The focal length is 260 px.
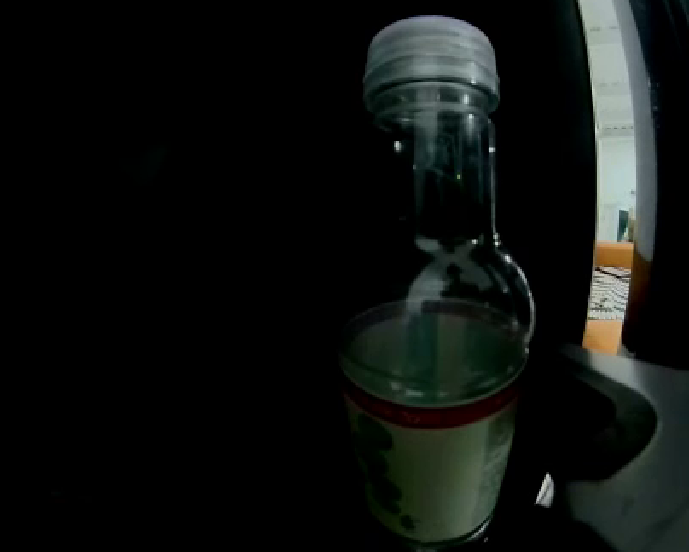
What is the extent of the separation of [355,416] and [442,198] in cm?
8.6

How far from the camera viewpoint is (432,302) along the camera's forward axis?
0.071 metres

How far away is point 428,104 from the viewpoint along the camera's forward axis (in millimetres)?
67

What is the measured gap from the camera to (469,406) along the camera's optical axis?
0.072 metres

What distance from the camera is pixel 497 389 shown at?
0.072m

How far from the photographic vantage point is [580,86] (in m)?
0.052

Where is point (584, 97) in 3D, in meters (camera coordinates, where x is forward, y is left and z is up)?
(0.053, -0.087, 0.065)

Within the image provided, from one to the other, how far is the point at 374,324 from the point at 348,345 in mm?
16

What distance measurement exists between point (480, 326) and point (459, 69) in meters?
0.083

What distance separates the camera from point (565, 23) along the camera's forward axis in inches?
1.74

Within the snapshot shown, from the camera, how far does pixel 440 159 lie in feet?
0.230

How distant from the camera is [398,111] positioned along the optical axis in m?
0.074

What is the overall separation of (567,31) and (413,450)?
0.559 ft

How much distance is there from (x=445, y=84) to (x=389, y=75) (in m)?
0.020

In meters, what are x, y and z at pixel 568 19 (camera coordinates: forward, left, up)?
(0.043, -0.082, 0.100)

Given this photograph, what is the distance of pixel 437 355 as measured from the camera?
0.072 metres

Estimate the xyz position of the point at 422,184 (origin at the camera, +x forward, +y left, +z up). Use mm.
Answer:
(75, -23, 28)

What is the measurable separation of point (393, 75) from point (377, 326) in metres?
0.082
